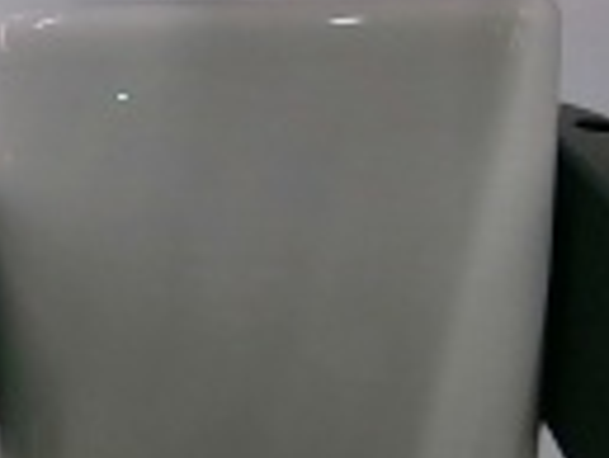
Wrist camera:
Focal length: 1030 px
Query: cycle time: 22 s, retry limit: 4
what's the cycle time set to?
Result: The cycle time is set to 22 s.
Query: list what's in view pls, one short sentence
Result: A large glossy grey-white object, a dark part at the right edge, and a bit of pale background.
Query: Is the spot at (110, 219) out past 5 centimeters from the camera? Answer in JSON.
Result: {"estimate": true}
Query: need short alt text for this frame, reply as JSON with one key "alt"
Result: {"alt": "Blurry close-up of a smooth, glossy pale grey object with a dark part beside it"}
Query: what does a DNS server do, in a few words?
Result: Translates domain names into IP addresses
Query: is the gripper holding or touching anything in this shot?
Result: It looks like a dark gripper part on the right is up against a glossy object, though contact isn't certain.
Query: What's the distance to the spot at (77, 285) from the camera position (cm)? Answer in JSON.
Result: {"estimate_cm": 7.5}
